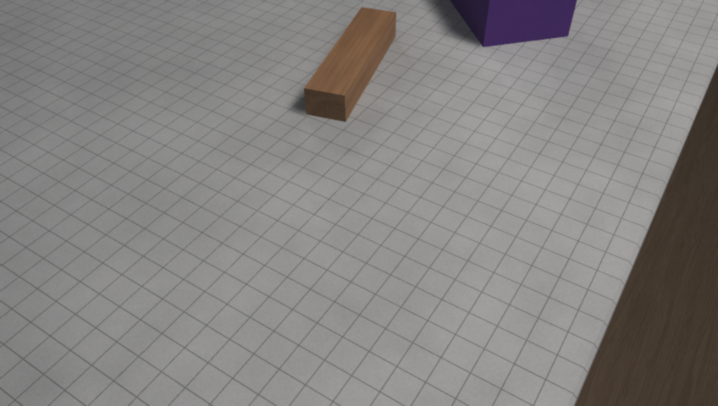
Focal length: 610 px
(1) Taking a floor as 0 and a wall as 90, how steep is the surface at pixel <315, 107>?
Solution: About 90°.
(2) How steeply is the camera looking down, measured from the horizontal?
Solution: About 44°.
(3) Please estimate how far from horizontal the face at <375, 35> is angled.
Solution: About 1°.
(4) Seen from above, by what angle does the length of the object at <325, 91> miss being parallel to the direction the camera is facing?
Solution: About 19°.
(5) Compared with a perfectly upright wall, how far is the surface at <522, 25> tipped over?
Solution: About 0°.
